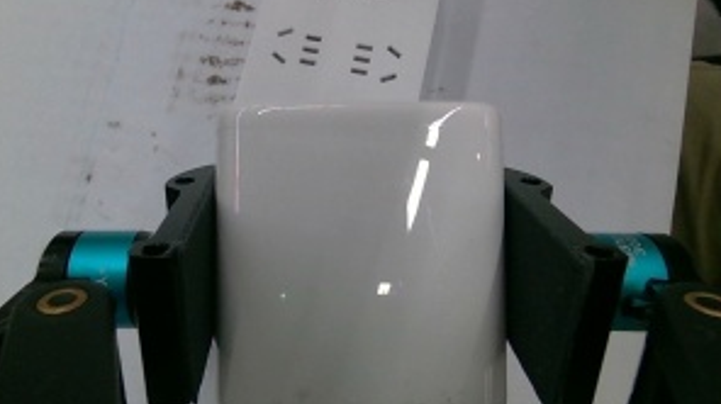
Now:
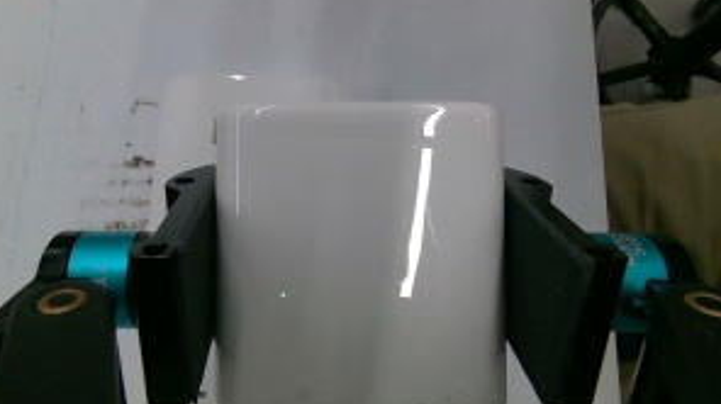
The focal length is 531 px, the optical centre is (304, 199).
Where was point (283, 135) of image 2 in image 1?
moved
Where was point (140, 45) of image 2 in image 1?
out of view
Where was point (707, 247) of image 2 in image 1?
out of view
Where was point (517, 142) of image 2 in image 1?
[606, 42]
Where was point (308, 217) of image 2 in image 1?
moved
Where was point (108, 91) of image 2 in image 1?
out of view
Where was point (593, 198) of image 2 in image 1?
[671, 105]
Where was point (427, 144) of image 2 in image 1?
moved
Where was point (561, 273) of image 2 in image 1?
on the gripper
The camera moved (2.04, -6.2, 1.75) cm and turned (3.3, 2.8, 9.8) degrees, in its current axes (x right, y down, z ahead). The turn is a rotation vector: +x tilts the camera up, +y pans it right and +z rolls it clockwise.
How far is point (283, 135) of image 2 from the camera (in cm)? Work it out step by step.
Match in image 1: it moved, so can't triangulate
Depth by eye ≈ 7.6 cm
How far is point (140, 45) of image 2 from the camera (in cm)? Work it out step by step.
Match in image 1: out of view, so can't triangulate
Depth by eye ≈ 29.7 cm
